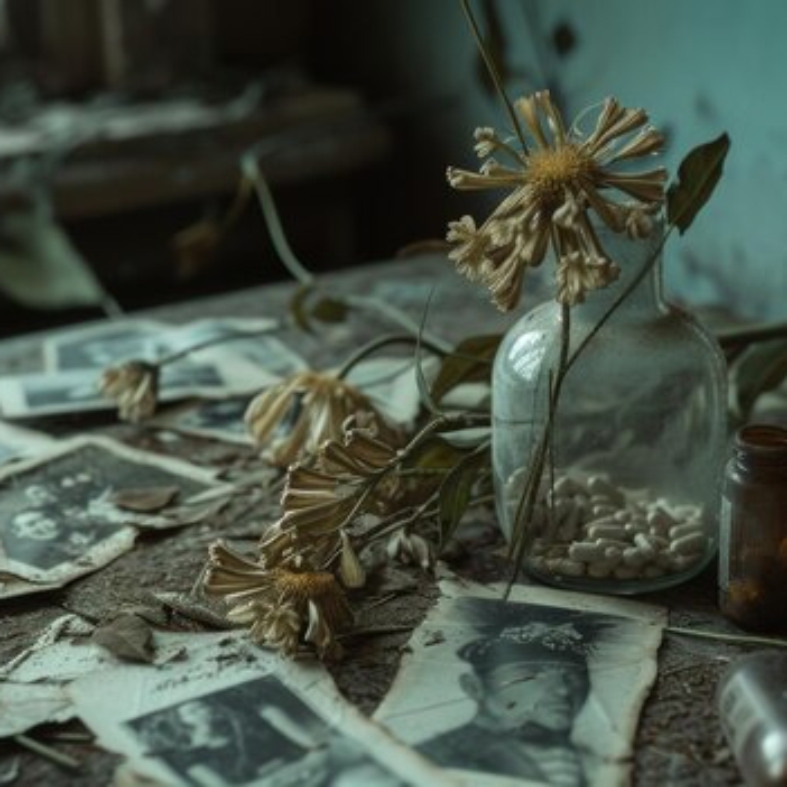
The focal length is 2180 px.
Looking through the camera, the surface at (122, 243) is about one hundred forty centimetres away.
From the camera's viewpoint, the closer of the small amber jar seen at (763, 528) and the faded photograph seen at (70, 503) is the small amber jar.
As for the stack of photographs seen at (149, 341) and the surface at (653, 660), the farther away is the stack of photographs seen at (149, 341).
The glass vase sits eighty-five centimetres from the camera.
